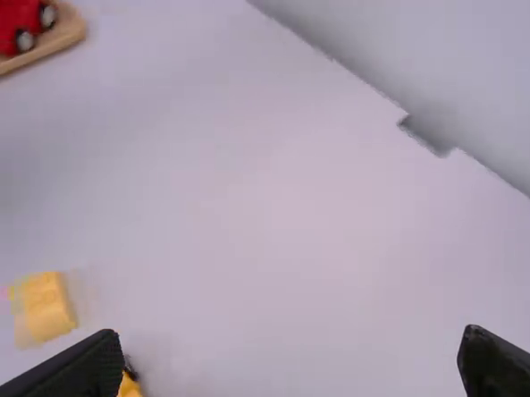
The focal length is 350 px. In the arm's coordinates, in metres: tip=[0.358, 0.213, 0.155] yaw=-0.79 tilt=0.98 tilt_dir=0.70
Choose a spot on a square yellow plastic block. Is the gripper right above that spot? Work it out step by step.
Square yellow plastic block: at (45, 315)
Going straight down, the gripper lands at: (258, 394)
Offset right in the picture: about -0.158 m
Offset up in the picture: about 0.048 m
Picture right, in the arm's axes = (cos(yaw), sin(yaw)) = (cos(-0.79), sin(-0.79)) = (0.704, -0.710)
Picture up, in the arm's axes = (-sin(yaw), cos(yaw)) = (0.710, 0.704)
Move = offset right * picture right + offset up * picture up = -0.158 * (0.704, -0.710) + 0.048 * (0.710, 0.704) = (-0.077, 0.146) m
Goal = tip + move = (0.358, 0.213) + (-0.077, 0.146) = (0.281, 0.359) m
Length of the move = sqrt((-0.077)^2 + 0.146^2) = 0.165 m
Lined up (within 0.02 m)? 0.165 >= 0.02, so no
